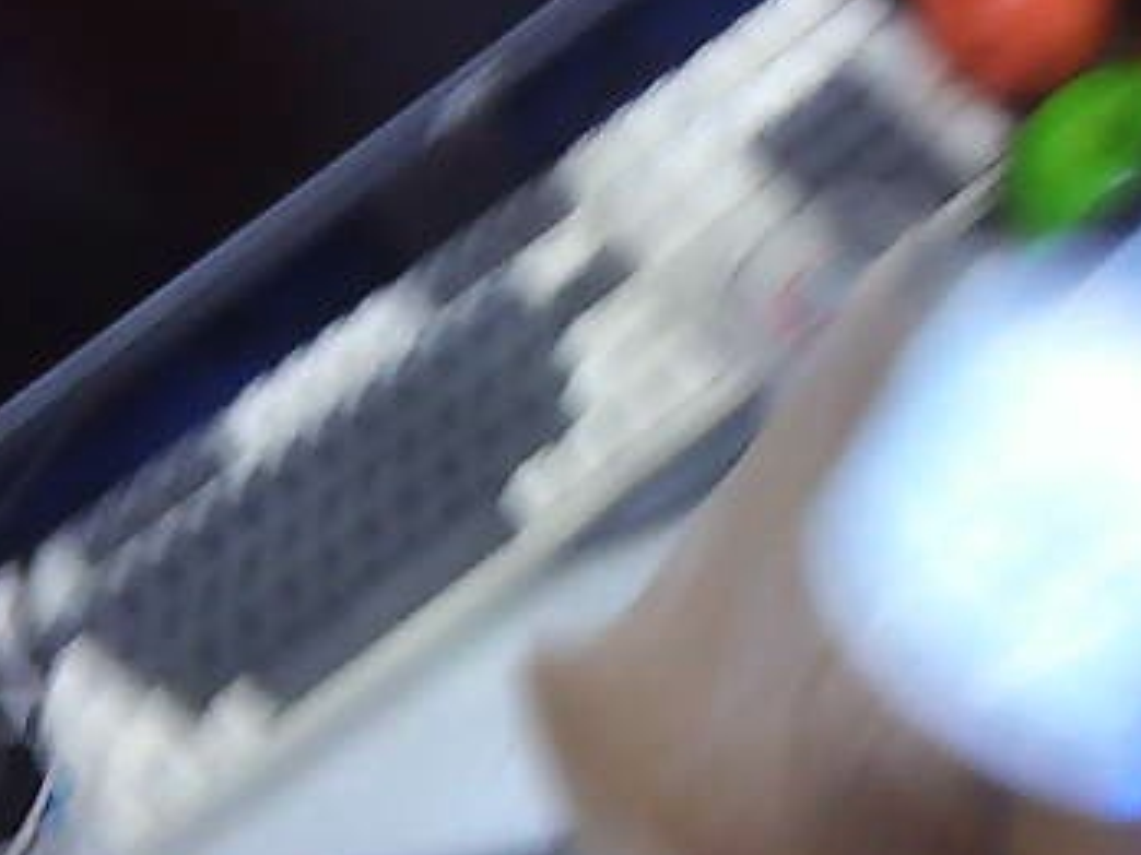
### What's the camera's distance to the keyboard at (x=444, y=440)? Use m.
The keyboard at (x=444, y=440) sits about 0.587 m away.

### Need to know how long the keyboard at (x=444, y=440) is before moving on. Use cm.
44.0 cm, roughly.

